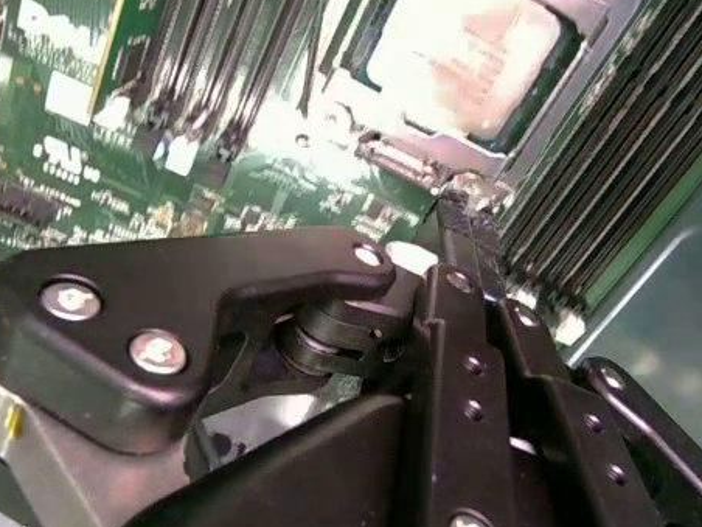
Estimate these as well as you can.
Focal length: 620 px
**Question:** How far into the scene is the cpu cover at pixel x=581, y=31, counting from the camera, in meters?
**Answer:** 0.165

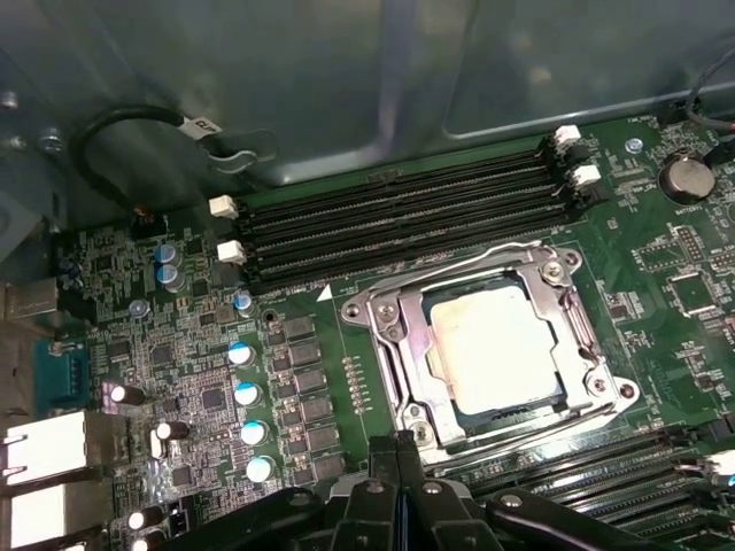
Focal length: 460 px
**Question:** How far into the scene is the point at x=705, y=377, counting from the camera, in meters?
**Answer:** 0.175

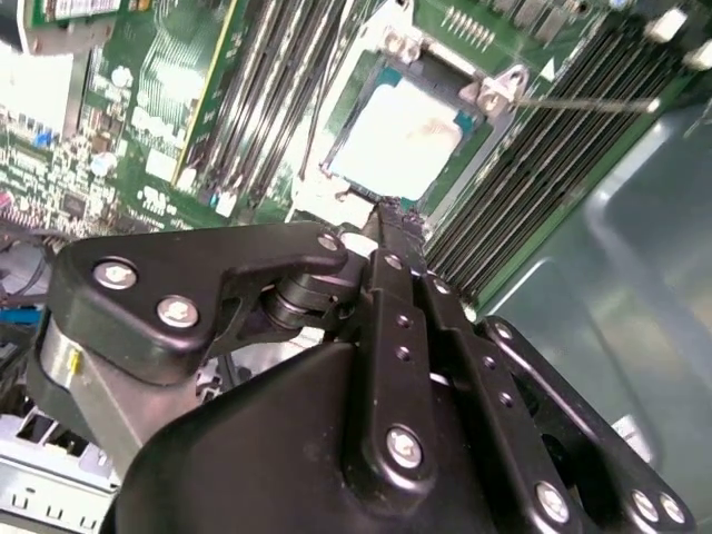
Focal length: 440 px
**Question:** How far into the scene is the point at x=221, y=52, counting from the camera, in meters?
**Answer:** 0.158

